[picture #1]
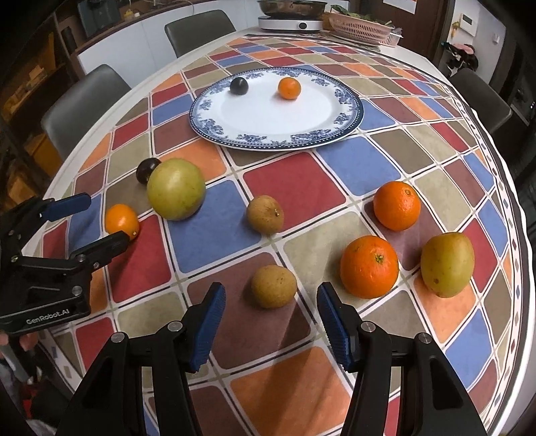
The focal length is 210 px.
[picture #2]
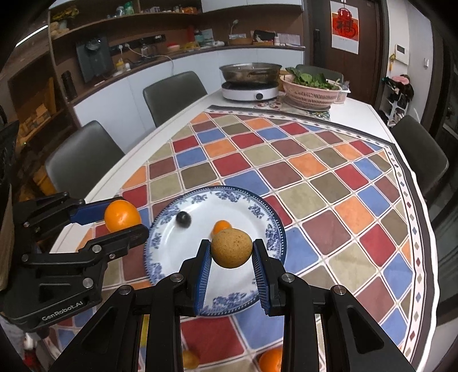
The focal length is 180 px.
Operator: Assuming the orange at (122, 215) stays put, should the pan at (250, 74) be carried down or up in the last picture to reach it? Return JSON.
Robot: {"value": "down"}
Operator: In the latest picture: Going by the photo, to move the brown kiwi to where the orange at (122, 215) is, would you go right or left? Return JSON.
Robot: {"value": "left"}
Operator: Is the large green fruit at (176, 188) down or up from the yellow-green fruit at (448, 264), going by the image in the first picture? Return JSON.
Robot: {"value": "up"}
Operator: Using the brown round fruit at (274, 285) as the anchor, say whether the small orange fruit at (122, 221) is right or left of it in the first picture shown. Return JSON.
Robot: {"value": "left"}
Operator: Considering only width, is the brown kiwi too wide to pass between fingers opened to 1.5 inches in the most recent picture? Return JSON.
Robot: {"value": false}
